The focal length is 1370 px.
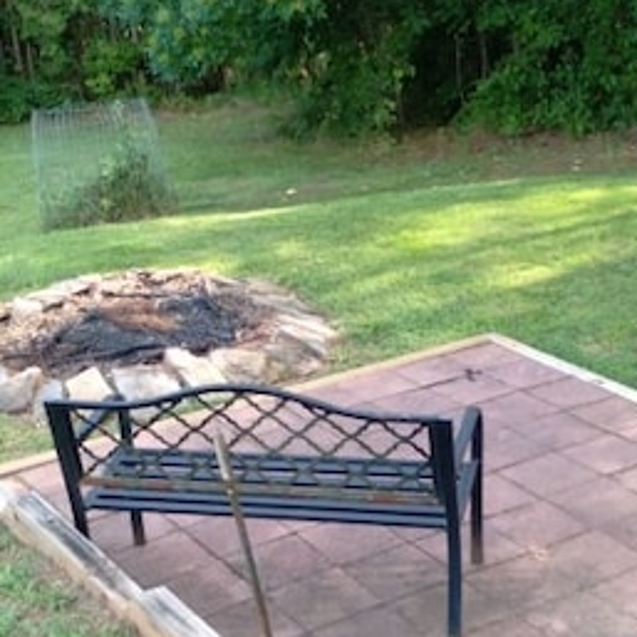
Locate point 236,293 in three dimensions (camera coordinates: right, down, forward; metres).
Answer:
(-0.38, -0.11, 6.48)

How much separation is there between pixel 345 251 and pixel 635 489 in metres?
3.45

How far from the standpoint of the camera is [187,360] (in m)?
5.63

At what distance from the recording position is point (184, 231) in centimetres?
850

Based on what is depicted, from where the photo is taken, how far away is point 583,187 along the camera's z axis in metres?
9.35

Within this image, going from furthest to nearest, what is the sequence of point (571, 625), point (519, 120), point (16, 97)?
1. point (16, 97)
2. point (519, 120)
3. point (571, 625)

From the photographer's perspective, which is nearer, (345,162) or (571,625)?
(571,625)

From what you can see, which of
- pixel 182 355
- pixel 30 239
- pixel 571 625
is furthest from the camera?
pixel 30 239

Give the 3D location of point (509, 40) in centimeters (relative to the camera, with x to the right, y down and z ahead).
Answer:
(197, -285, 1443)

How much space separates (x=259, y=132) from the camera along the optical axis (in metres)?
16.1

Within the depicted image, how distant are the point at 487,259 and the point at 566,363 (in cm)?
182

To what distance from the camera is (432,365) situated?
563 centimetres

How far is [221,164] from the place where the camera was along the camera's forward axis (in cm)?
1434

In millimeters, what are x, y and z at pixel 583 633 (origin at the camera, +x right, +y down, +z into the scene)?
(697, 827, 3558)

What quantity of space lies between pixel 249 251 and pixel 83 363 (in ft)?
7.04

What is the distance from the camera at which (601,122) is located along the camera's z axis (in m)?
13.6

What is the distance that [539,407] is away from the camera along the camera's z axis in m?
5.10

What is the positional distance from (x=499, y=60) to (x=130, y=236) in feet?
23.5

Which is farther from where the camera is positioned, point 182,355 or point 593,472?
point 182,355

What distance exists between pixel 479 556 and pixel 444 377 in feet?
5.20

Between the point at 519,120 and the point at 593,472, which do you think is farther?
the point at 519,120

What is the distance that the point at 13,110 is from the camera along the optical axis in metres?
18.7

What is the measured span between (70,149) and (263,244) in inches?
171
